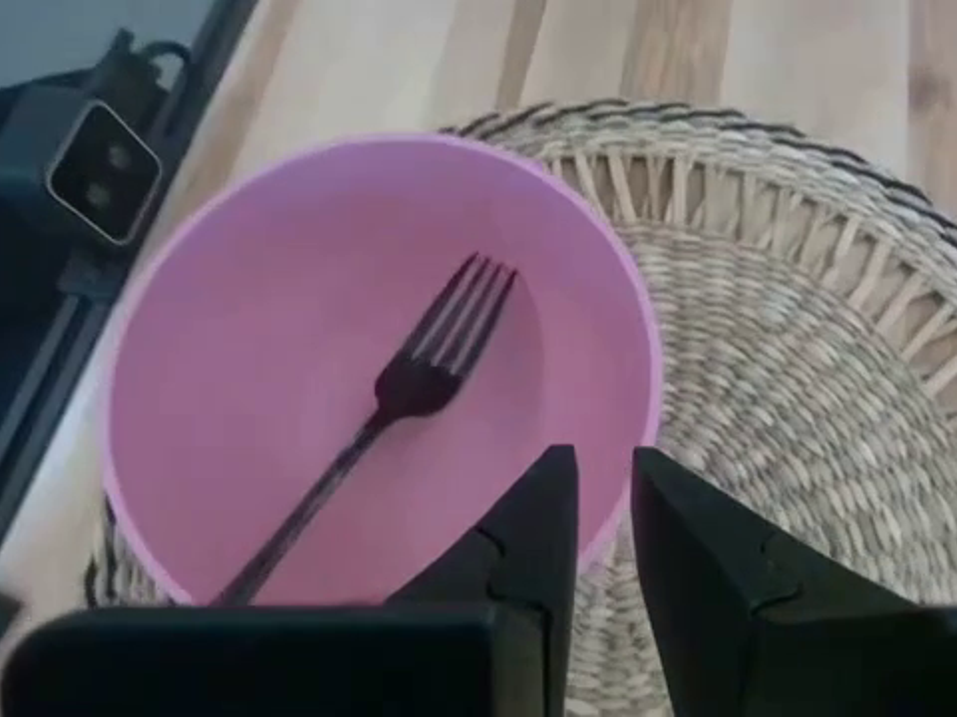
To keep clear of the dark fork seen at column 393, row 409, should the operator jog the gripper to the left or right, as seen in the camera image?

right

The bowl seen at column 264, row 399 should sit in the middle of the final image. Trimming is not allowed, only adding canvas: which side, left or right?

left

